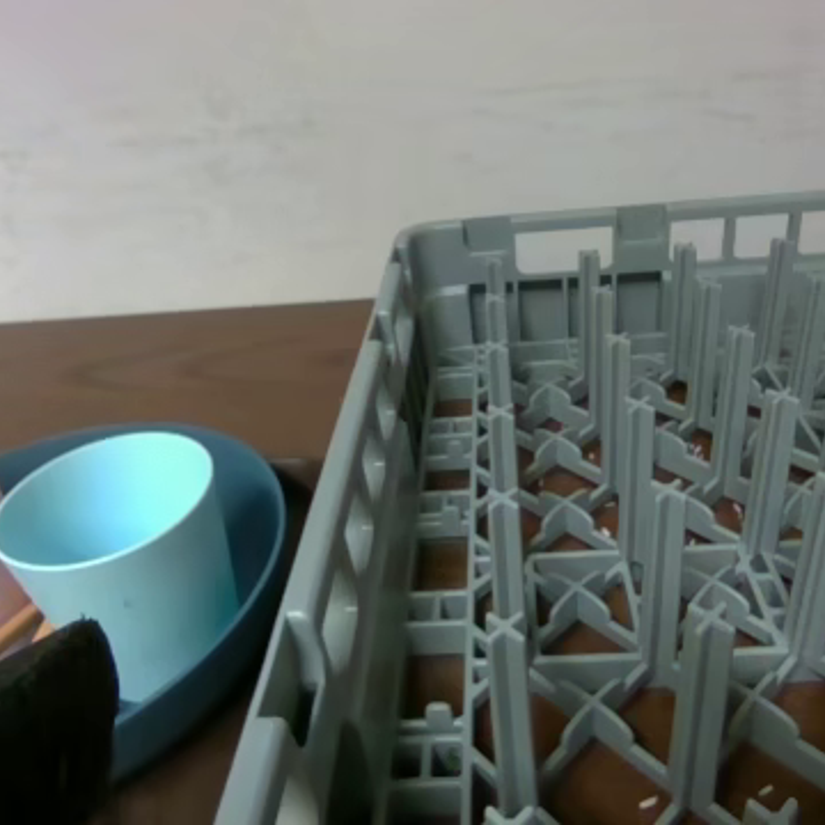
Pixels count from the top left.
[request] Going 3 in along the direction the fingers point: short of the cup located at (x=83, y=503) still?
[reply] Yes.
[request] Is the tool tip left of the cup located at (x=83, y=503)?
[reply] No.
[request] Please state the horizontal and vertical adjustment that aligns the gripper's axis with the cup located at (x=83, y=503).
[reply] Left 5.9 in / down 3.2 in.
